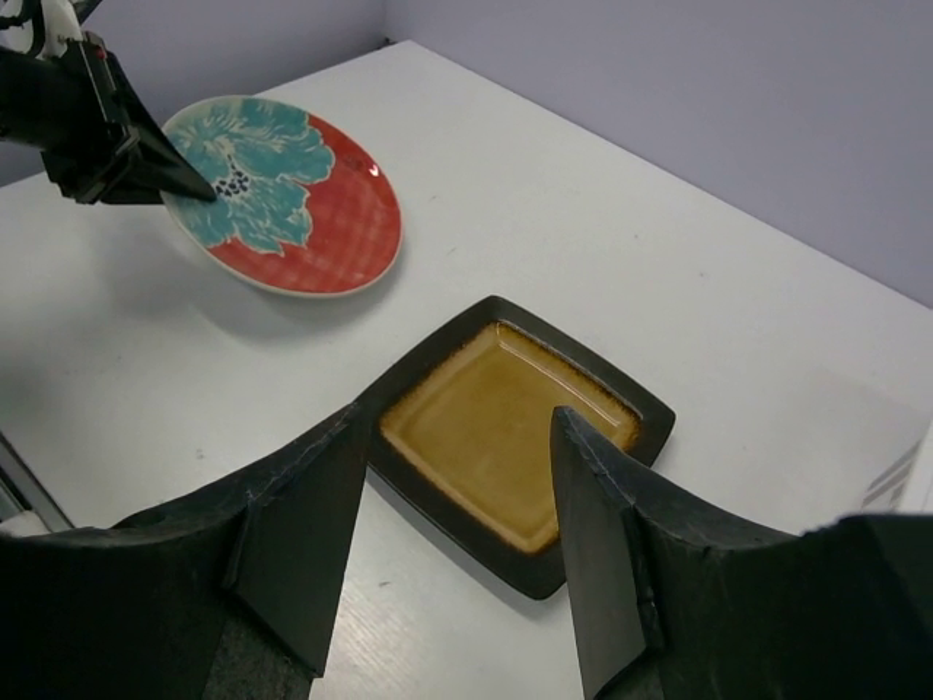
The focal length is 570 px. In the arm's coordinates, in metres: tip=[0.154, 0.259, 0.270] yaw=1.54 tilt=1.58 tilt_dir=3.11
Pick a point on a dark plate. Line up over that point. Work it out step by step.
Dark plate: at (535, 575)
Where the gripper would land: (440, 652)
Gap right in the image ≈ 0.057 m
Gap up in the image ≈ 0.040 m
Image right, in the arm's axes = (cos(yaw), sin(yaw)) = (cos(1.54), sin(1.54)) = (0.031, 1.000)
Image up, in the arm's axes = (-sin(yaw), cos(yaw)) = (-1.000, 0.031)
Move = gap right × image right + gap up × image up = 0.057 × (0.031, 1.000) + 0.040 × (-1.000, 0.031) = (-0.038, 0.058) m
New position = tip + move = (0.154, 0.259) + (-0.038, 0.058) = (0.116, 0.317) m
Distance to move = √((-0.038)² + 0.058²) = 0.069 m
Lined up already (within 0.02 m)? 0.069 ≥ 0.02, so no
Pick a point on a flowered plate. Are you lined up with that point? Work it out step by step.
Flowered plate: at (302, 222)
Where the gripper would land: (440, 652)
Gap right in the image ≈ -0.141 m
Gap up in the image ≈ 0.335 m
Image right, in the arm's axes = (cos(yaw), sin(yaw)) = (cos(1.54), sin(1.54)) = (0.031, 1.000)
Image up, in the arm's axes = (-sin(yaw), cos(yaw)) = (-1.000, 0.031)
Move = gap right × image right + gap up × image up = -0.141 × (0.031, 1.000) + 0.335 × (-1.000, 0.031) = (-0.339, -0.131) m
New position = tip + move = (0.154, 0.259) + (-0.339, -0.131) = (-0.185, 0.128) m
Distance to move = √((-0.339)² + (-0.131)²) = 0.363 m
Lined up (within 0.02 m)? 0.363 ≥ 0.02, so no
